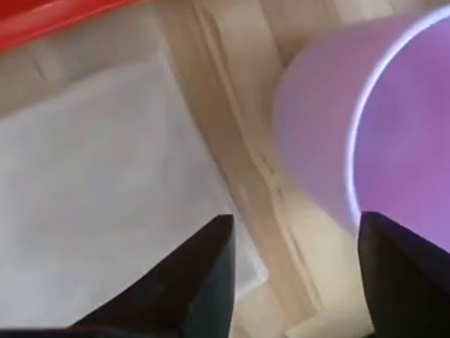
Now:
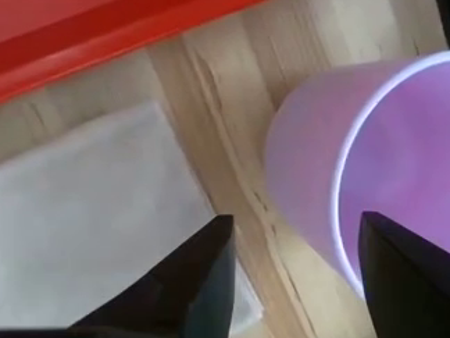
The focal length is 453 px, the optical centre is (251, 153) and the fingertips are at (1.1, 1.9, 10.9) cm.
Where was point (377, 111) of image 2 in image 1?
[389, 69]
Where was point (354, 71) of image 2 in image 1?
[366, 25]
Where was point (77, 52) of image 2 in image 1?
[78, 0]
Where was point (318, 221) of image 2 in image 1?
[329, 183]
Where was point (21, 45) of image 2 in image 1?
out of view
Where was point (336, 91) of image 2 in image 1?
[347, 47]
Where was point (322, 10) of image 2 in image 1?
out of view
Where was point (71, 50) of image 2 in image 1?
out of view
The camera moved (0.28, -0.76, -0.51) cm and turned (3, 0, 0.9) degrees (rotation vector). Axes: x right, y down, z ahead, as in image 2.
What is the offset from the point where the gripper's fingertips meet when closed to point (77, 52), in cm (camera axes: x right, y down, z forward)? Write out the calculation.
In image 1: (78, 0)
Lens distortion: small
With the camera's turn undone = (78, 0) rotated by (-3, 0, -0.9) degrees = (79, 29)
Disparity in y = 29 - 52 = -23 px
Pixels from centre = 29 - 153 = -124 px
Depth = (focal length * move down - pixels from centre * move ahead) / disparity = (453 * (-0.76) - (-124) * (-0.51)) / (-23) = (-344.28 - 63.24) / (-23) = -407.52 / (-23) = 17.7 cm
Right of the camera = (x - centre x) * depth / focal length = (77 - 251) * 17.7 / 453 = -6.8 cm
Down from the camera = (y - centre y) * depth / focal length = (52 - 153) * 17.7 / 453 = -3.9 cm
Offset = (right, down, depth) - fingertips = (-6.8, -3.9, 17.7) - (1.1, 1.9, 10.9) = (-7.9, -5.8, 6.8) cm
Would the fingertips close on that exact spot? no
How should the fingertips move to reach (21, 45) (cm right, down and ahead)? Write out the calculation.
In image 1: out of view, so can't triangulate
Depth: about 17.5 cm
Right of the camera = (x - centre x) * depth / focal length = (21 - 251) * 17.5 / 453 = -8.9 cm
Down from the camera = (y - centre y) * depth / focal length = (45 - 153) * 17.5 / 453 = -4.2 cm
Offset = (right, down, depth) - fingertips = (-8.9, -4.2, 17.5) - (1.1, 1.9, 10.9) = (-10.0, -6.1, 6.6) cm
Would the fingertips close on that exact spot? no
